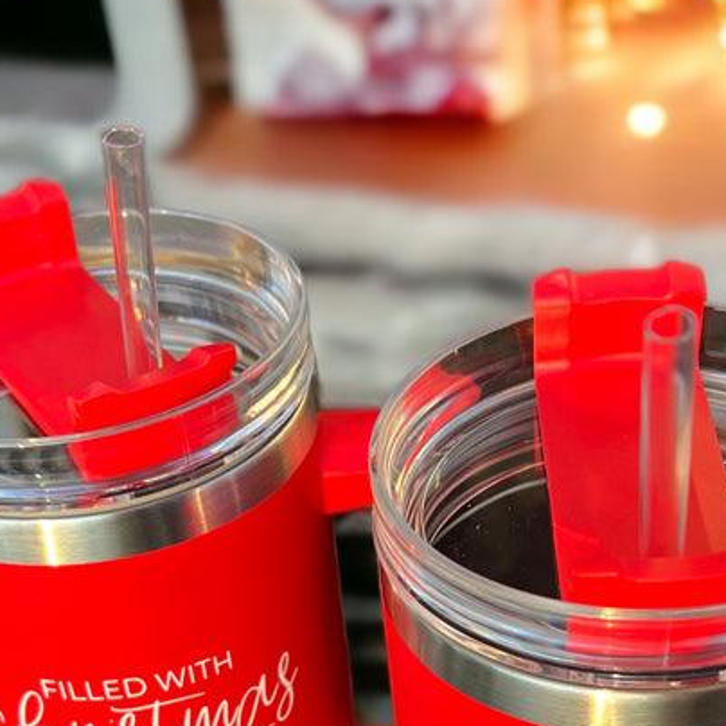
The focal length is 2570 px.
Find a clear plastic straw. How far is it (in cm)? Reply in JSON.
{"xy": [665, 432], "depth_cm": 47.1}
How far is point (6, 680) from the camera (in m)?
0.540
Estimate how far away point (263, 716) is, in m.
0.558
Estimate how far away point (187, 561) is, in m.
0.526
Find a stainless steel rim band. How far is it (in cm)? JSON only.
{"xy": [637, 703], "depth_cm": 47.6}
